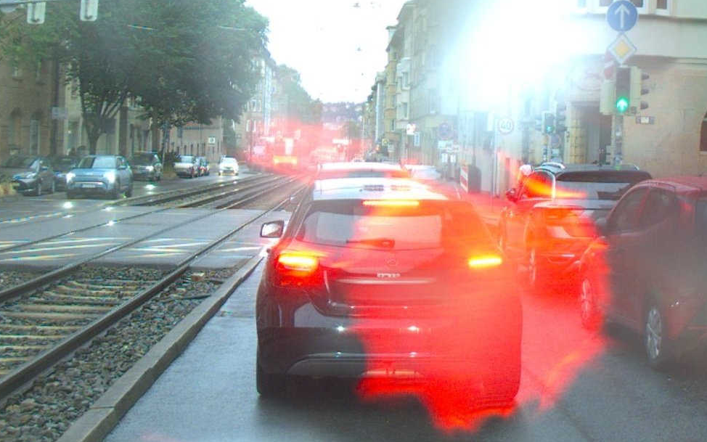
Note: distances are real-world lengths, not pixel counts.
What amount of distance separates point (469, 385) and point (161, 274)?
970 centimetres

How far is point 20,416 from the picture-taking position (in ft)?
23.9

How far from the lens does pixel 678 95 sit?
33.9 m

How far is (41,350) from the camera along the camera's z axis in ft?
34.3

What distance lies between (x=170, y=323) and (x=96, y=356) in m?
1.49

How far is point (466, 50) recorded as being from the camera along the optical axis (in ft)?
193

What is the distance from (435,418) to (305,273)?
118 cm

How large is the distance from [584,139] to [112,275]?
849 inches

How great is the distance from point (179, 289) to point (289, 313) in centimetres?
789

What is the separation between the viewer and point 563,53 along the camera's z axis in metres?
34.7

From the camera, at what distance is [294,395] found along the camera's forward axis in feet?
24.8

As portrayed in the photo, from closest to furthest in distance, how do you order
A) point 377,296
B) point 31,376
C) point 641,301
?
point 377,296 < point 31,376 < point 641,301

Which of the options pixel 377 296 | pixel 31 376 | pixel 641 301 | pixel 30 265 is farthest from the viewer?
pixel 30 265

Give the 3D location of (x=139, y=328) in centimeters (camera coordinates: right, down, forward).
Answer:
(-206, 98, 1143)

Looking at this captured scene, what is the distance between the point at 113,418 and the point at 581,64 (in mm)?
29266

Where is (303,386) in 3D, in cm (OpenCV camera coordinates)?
(-32, 103, 770)

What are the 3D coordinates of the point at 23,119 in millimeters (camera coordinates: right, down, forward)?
(-16395, -4842, 58602)

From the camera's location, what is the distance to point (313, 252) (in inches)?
295

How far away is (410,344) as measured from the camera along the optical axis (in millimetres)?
7421

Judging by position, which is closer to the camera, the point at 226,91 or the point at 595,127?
the point at 595,127

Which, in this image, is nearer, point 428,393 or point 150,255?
point 428,393

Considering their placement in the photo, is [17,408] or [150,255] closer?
[17,408]

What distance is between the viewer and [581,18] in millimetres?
34039
